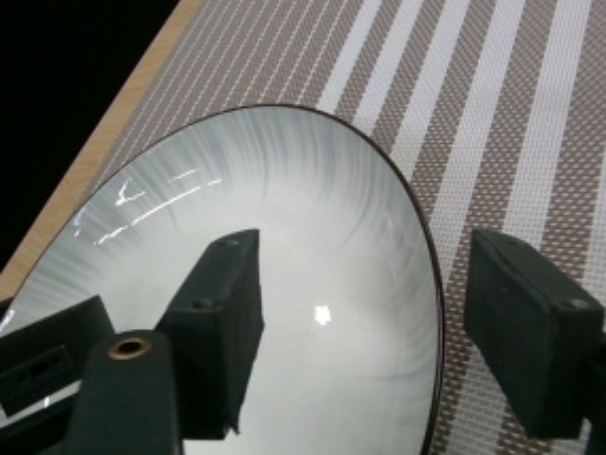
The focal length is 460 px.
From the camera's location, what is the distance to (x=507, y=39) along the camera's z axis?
163mm

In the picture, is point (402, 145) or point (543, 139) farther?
point (402, 145)

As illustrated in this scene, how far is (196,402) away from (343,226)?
8.8 cm

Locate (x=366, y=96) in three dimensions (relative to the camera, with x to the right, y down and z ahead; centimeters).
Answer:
(2.6, -5.3, 18.8)

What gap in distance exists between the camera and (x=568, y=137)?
0.132 m

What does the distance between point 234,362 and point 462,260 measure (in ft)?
0.254

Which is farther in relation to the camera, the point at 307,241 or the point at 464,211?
the point at 307,241

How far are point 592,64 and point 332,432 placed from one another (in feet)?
0.446

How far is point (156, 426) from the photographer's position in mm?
55

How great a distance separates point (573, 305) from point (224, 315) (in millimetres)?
54

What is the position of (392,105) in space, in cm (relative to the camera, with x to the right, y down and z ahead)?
(3.4, -4.7, 17.7)

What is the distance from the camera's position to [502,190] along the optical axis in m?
0.135

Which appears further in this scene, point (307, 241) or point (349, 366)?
point (307, 241)

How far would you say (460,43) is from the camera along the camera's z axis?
0.573 feet

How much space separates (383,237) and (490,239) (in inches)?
1.84

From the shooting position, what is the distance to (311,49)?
0.226 m

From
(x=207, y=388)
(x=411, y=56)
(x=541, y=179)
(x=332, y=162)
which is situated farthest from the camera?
(x=411, y=56)

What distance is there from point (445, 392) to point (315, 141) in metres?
0.086

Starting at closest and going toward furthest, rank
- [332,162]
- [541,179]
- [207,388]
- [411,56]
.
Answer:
[207,388] < [541,179] < [332,162] < [411,56]

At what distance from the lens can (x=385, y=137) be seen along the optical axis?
17.1cm

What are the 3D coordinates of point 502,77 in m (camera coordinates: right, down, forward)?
(0.069, -0.051, 0.156)

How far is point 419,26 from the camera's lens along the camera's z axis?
7.55 inches

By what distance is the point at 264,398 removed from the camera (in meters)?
0.143
